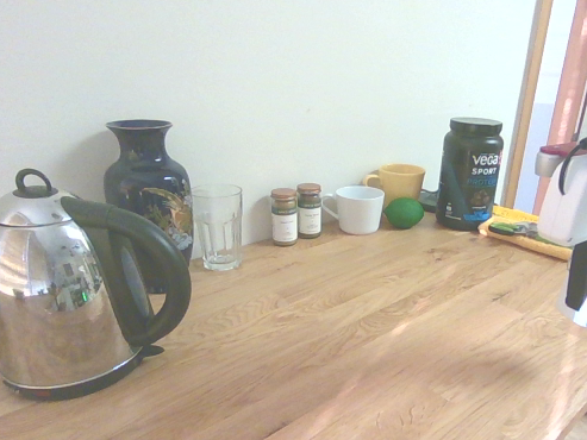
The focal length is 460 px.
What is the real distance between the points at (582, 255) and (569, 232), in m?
0.093
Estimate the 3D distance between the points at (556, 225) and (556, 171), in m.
0.048
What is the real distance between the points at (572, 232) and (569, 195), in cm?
3.3
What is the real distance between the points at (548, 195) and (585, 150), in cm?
4.8
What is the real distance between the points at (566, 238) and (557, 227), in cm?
1.2
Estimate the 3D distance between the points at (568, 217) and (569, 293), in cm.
14.4
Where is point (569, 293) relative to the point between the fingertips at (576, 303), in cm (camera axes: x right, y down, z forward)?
-1.1, -1.3, -0.7
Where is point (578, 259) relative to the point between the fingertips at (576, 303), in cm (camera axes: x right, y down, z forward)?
-1.4, -5.0, -3.2
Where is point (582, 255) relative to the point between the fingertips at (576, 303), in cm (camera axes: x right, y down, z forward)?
-1.2, -5.5, -3.9
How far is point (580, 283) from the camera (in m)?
0.504
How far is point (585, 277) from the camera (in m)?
0.497
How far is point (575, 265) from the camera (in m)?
0.501
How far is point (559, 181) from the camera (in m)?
0.413
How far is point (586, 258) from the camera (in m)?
0.487
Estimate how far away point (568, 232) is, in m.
0.412
